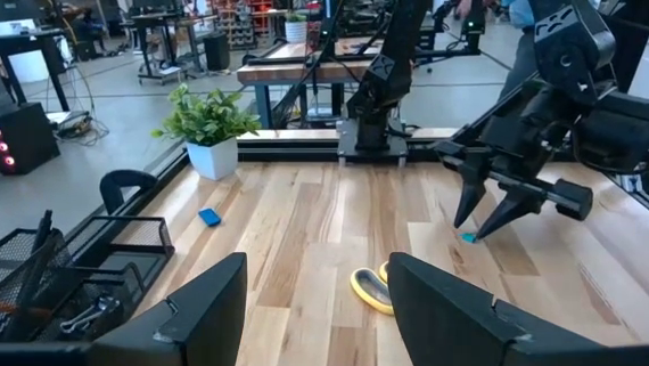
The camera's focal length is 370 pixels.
1. Q: fingertip offset to the black organizer at (27, 290) in gripper frame?
Left 239mm, down 120mm, forward 175mm
